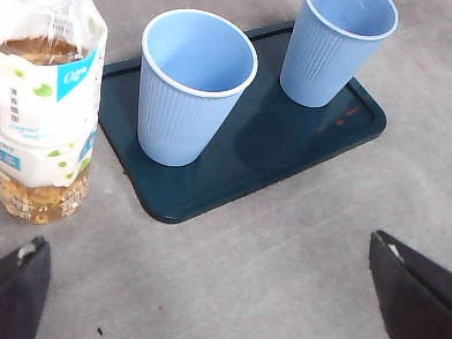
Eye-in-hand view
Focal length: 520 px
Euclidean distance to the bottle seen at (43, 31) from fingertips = 6.6 in.
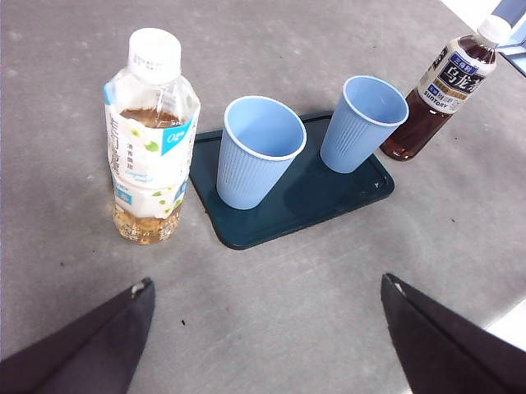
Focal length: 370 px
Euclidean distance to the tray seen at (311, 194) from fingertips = 13.9 in.
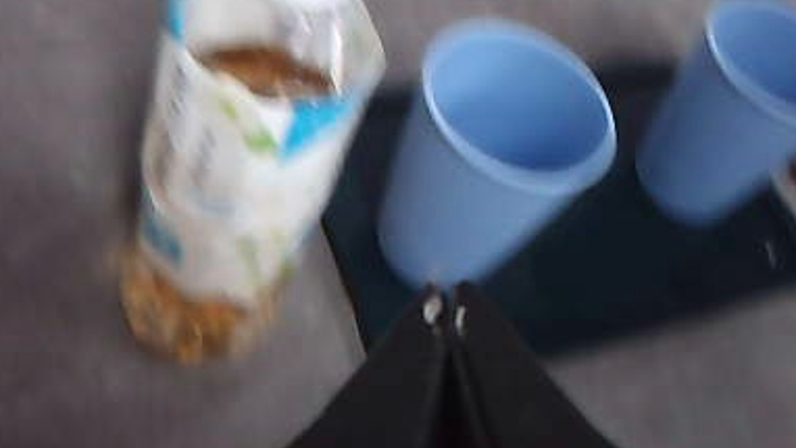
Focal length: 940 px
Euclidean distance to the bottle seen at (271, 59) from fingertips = 6.1 in.
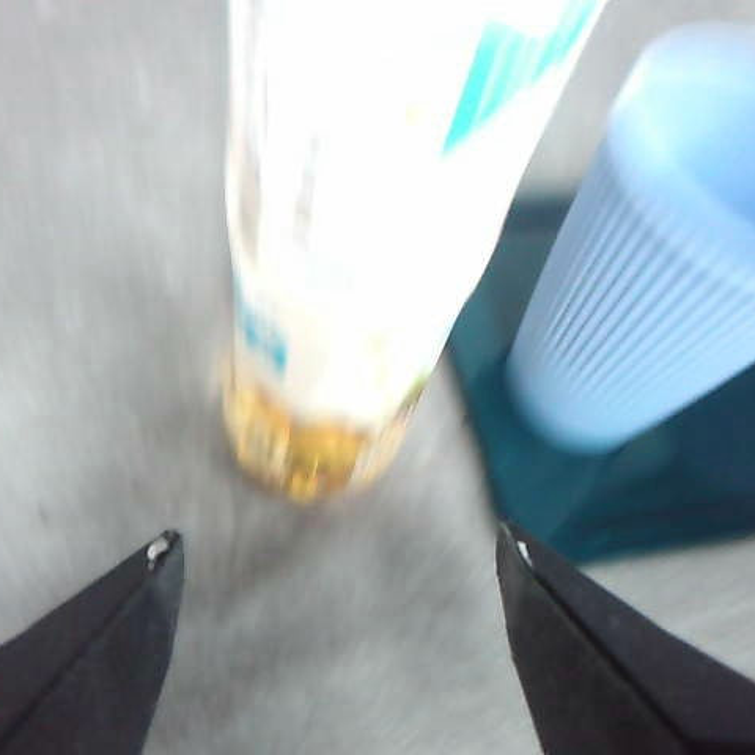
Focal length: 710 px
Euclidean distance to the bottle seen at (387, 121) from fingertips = 2.8 in.
